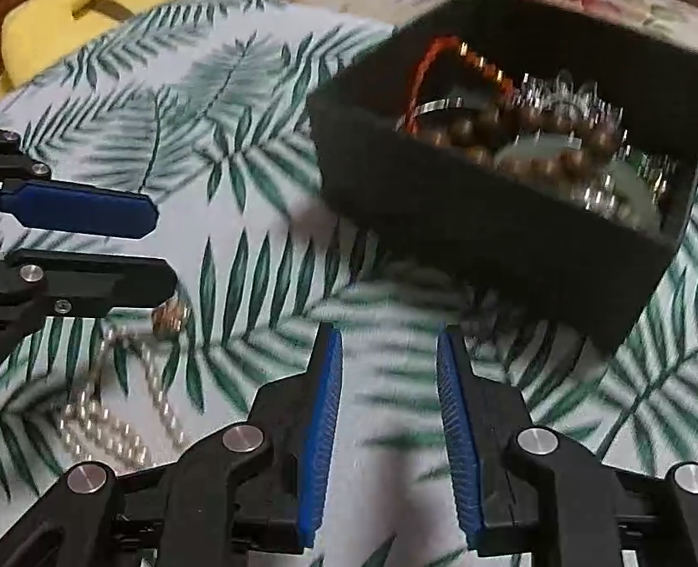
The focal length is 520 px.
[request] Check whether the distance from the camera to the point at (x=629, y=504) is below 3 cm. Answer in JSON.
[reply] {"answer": false}
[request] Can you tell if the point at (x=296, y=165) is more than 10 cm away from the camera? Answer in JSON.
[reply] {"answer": true}
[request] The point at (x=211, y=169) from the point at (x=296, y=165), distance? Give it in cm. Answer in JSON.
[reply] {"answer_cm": 4.2}
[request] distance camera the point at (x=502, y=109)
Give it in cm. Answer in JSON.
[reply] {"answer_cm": 20.3}
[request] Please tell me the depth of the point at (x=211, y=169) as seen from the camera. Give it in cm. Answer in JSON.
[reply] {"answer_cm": 23.6}
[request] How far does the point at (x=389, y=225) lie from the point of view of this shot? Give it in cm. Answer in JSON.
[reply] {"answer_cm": 18.9}
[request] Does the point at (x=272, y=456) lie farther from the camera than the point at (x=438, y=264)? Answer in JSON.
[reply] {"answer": false}
